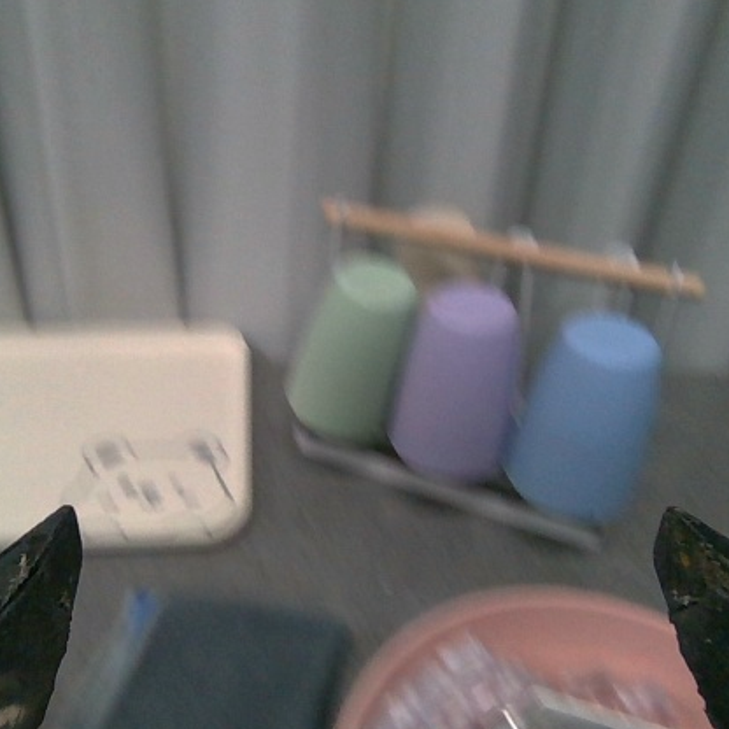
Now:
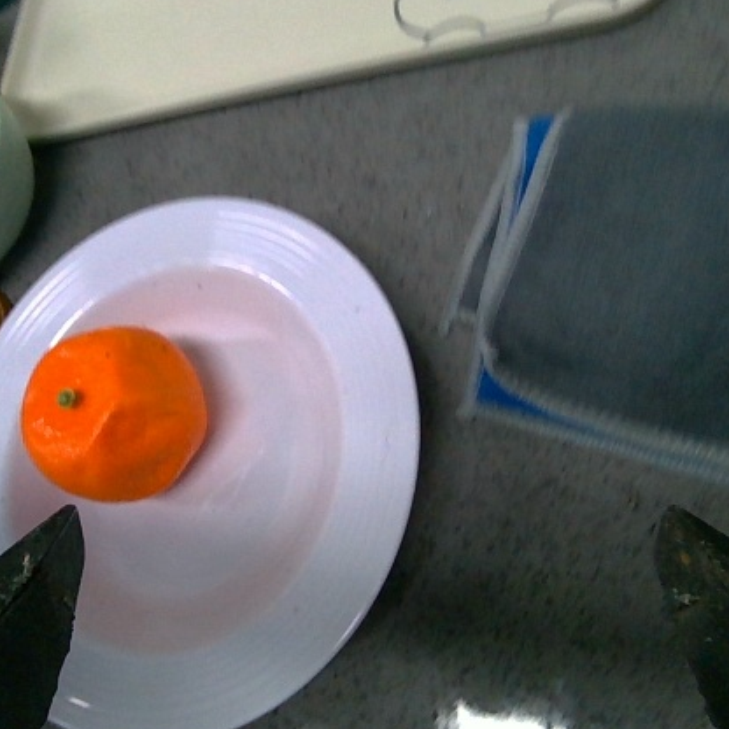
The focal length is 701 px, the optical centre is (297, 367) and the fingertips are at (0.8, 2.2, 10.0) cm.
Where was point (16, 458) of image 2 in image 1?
out of view
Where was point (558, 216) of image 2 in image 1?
[149, 669]
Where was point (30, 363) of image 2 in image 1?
out of view
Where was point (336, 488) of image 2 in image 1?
out of view
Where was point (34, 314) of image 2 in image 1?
out of view
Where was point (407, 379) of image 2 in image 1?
out of view
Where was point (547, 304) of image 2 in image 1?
out of view
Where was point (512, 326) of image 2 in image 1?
out of view
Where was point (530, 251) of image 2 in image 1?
[127, 695]
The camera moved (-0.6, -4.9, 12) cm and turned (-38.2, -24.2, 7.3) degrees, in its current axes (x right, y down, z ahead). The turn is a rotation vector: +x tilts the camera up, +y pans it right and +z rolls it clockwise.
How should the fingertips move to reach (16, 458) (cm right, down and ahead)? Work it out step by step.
Same point in image 1: out of view, so can't triangulate
Depth ≈ 31.1 cm
Right of the camera = (x - centre x) · depth / focal length = (16 - 297) · 31.1 / 701 = -12.5 cm
Down from the camera = (y - centre y) · depth / focal length = (458 - 367) · 31.1 / 701 = 4.0 cm
Offset = (right, down, depth) - fingertips = (-12.5, 4.0, 31.1) - (0.8, 2.2, 10.0) = (-13.3, 1.8, 21.1) cm
If I closed now, would that point be between the fingertips? no
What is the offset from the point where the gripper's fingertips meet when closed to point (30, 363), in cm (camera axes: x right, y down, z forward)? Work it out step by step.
Same point in image 1: out of view, so can't triangulate
Depth ≈ 32.2 cm
Right of the camera = (x - centre x) · depth / focal length = (30 - 297) · 32.2 / 701 = -12.3 cm
Down from the camera = (y - centre y) · depth / focal length = (363 - 367) · 32.2 / 701 = -0.2 cm
Offset = (right, down, depth) - fingertips = (-12.3, -0.2, 32.2) - (0.8, 2.2, 10.0) = (-13.1, -2.4, 22.2) cm
If I closed now, would that point be between the fingertips? no
